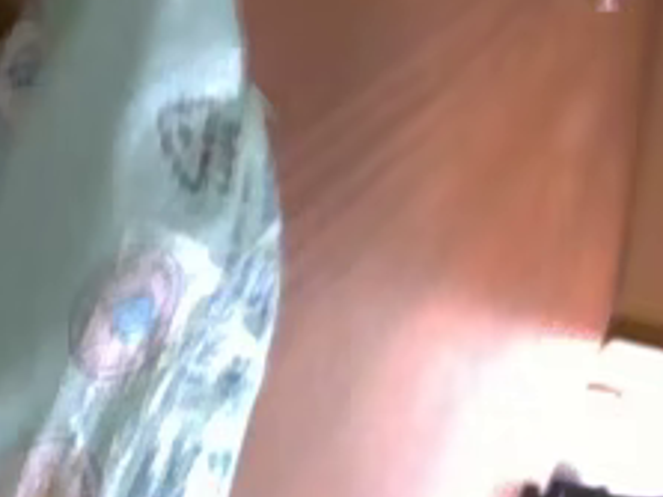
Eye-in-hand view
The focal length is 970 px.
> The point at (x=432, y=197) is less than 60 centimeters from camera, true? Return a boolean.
True
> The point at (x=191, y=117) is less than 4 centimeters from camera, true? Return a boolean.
False
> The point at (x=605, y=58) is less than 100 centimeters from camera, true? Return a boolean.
True
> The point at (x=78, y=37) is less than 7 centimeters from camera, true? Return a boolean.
False
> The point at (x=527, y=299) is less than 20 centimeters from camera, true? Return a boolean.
False
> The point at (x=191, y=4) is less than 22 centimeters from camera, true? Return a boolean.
True
